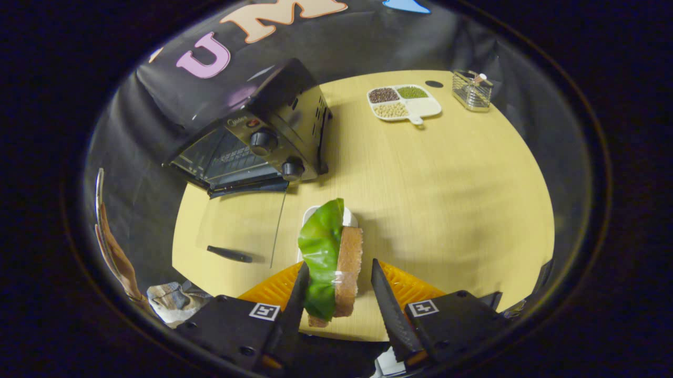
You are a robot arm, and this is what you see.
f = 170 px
(1) Could you tell me how far apart point (371, 191) and point (368, 186) really are in inches?
Solution: approx. 0.4in
(2) What is the distance between point (408, 76) and point (195, 171), measured point to point in inches?
Solution: approx. 27.4in
(3) What's the distance from my viewpoint to point (408, 76) in inches?
Solution: approx. 15.6in
(4) What's the depth to point (368, 186) in inches?
Solution: approx. 11.1in
(5) depth of point (195, 171)
In inches, please.
Solution: approx. 12.1in
(6) Is point (371, 191) more than 30in from where the picture was taken? (Y/N)
Solution: N
(7) Quick one: depth of point (315, 136) in inches?
Solution: approx. 11.5in
(8) Is it point (252, 237) or point (262, 134) that's closer to the camera?
Solution: point (262, 134)
